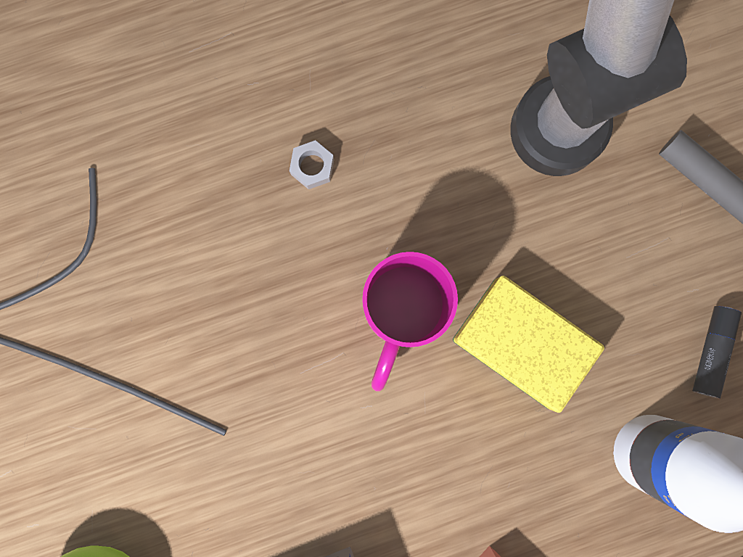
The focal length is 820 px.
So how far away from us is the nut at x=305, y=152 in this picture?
651 millimeters
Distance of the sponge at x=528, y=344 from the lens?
617 millimeters
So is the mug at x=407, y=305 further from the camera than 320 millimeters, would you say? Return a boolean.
True
